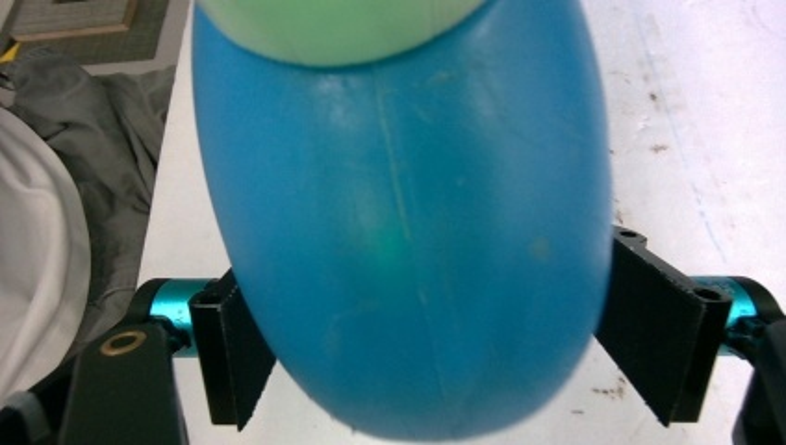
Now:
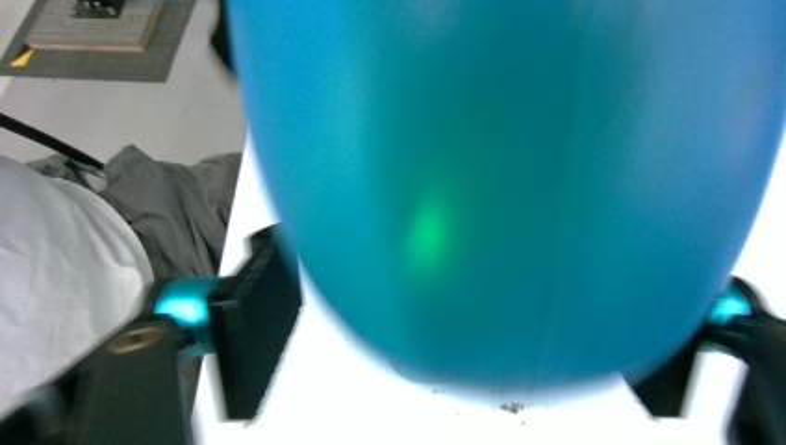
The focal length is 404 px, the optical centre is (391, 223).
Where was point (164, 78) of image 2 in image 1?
[151, 55]
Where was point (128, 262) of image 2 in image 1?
[41, 184]
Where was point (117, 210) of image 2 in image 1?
[31, 126]
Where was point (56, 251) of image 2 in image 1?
out of view
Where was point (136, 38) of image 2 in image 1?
[119, 15]
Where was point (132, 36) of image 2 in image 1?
[115, 14]
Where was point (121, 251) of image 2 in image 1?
[31, 171]
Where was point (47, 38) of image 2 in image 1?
[31, 28]
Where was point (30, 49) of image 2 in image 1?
[16, 42]
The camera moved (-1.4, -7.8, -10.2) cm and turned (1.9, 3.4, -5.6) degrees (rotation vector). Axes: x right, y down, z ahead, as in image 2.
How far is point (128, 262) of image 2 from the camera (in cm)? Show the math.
Same point in image 1: (41, 184)
Lens distortion: small
Corrected for the turn = (41, 184) rotated by (-1.9, -3.4, 5.6) degrees = (4, 159)
Parallax in x = 4 - 128 = -124 px
Pixels from centre = 4 - 391 = -387 px
Depth = (focal length * move right - pixels from centre * move ahead) / parallax = (404 * (-1.4) - (-387) * (-10.2)) / (-124) = (-565.6 - 3947.4) / (-124) = -4513 / (-124) = 36.4 cm
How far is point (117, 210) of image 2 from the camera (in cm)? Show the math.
Same point in image 1: (31, 126)
Lens distortion: small
Corrected for the turn = (31, 126) rotated by (-1.9, -3.4, 5.6) degrees = (1, 98)
Parallax in x = 1 - 117 = -116 px
Pixels from centre = 1 - 391 = -390 px
Depth = (focal length * move right - pixels from centre * move ahead) / parallax = (404 * (-1.4) - (-390) * (-10.2)) / (-116) = (-565.6 - 3978) / (-116) = -4543.6 / (-116) = 39.2 cm
